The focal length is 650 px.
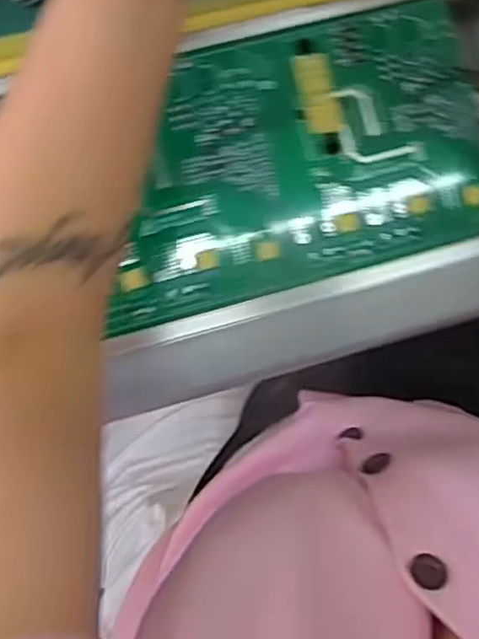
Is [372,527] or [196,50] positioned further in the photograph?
[196,50]

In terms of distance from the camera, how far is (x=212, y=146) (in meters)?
0.412

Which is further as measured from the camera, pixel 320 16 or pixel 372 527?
pixel 320 16

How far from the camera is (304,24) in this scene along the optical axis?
0.398m

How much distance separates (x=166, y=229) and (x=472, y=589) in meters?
0.257

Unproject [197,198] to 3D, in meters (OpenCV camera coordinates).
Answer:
(-0.026, -0.079, 0.417)

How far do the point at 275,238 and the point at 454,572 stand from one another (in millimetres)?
215

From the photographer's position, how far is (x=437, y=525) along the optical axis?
29.6 centimetres

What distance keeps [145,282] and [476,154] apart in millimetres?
229

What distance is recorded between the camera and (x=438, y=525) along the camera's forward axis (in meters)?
0.296

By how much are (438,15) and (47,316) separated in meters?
0.311

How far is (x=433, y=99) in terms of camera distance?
1.322 ft

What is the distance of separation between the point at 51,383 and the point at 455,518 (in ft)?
0.598

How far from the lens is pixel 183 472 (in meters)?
0.560

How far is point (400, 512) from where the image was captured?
0.306 meters

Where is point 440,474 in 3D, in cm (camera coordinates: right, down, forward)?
(9.6, 7.1, 32.3)

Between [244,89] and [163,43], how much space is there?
0.123 meters

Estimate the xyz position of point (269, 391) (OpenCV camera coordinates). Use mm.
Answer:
(24, 50, 513)

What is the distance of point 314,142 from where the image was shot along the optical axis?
0.409m

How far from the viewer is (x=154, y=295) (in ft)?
1.389
